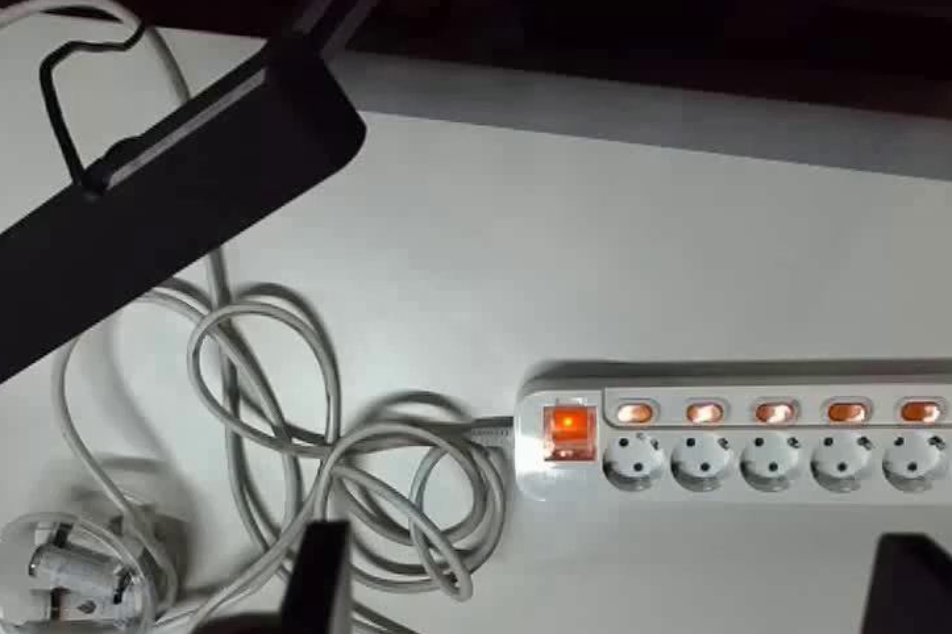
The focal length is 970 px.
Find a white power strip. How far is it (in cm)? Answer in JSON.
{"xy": [736, 439], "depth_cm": 59.9}
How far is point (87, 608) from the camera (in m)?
0.664
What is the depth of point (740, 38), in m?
1.378
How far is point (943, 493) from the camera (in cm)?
59.4
